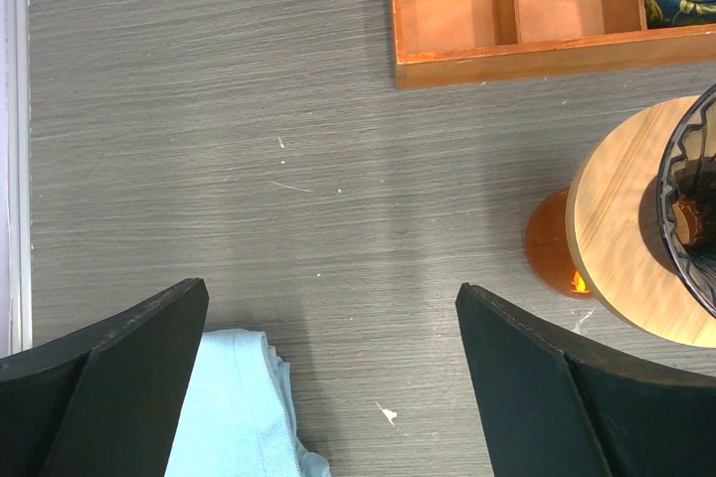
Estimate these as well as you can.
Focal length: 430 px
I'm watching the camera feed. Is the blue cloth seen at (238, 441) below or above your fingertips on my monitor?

below

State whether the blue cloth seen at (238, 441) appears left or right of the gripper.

left

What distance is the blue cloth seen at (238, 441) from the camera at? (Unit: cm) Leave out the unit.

30.4

